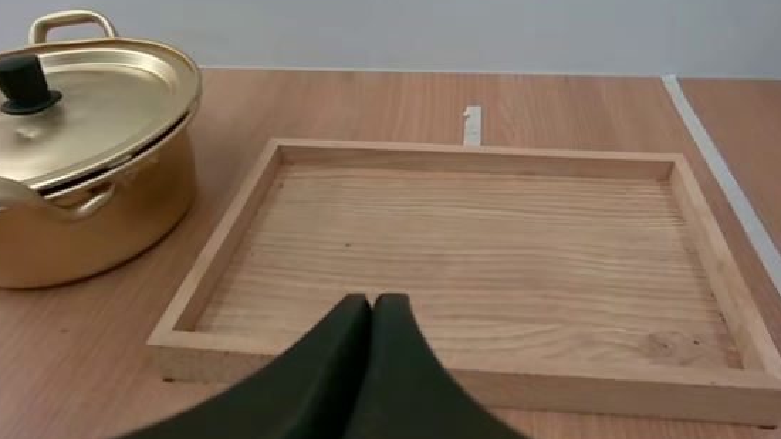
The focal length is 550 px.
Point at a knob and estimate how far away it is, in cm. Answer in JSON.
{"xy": [17, 77], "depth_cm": 27.5}
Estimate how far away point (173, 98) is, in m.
0.31
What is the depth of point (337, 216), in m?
0.32
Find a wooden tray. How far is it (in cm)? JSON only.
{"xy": [572, 283], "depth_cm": 27.3}
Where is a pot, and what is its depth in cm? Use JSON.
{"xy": [87, 181], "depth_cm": 24.8}
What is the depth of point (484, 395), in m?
0.23
